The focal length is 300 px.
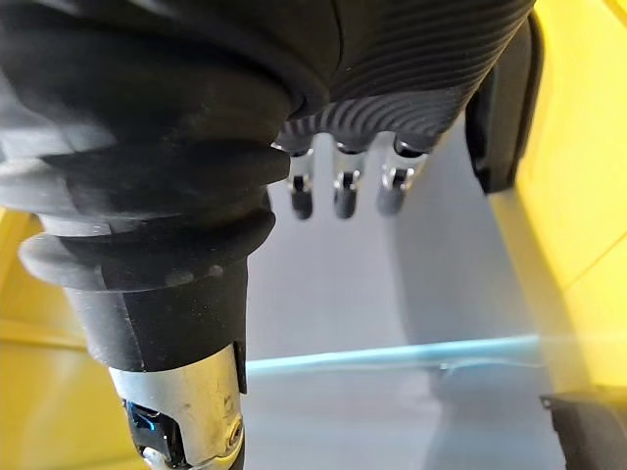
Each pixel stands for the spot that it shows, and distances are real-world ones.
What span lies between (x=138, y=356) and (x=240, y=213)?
0.040 metres

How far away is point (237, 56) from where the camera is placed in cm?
5.0

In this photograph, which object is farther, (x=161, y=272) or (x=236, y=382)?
(x=236, y=382)

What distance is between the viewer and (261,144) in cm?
6.5

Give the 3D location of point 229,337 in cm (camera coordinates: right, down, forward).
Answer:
(-2.0, 2.4, 7.8)

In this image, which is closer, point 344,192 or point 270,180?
point 270,180

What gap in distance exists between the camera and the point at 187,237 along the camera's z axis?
60mm

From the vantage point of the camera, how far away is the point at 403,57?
75 mm

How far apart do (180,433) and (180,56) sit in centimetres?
9.3

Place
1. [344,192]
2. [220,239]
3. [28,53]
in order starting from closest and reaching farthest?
[28,53] → [220,239] → [344,192]

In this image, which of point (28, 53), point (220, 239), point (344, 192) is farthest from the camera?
point (344, 192)

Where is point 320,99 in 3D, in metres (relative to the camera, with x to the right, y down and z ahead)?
(0.003, -0.035, 0.070)

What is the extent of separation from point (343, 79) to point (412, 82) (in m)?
0.027

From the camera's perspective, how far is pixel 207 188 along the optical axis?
0.058 metres

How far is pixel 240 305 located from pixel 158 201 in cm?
3.6

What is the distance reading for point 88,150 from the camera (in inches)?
1.74

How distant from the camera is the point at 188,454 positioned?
3.49 inches

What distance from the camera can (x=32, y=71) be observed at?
0.125 feet

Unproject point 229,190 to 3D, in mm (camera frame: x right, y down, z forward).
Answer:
(-16, -12, 62)

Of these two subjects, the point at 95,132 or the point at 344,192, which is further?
the point at 344,192

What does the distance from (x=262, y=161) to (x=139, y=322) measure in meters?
0.044

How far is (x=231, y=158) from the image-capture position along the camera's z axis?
0.193 ft
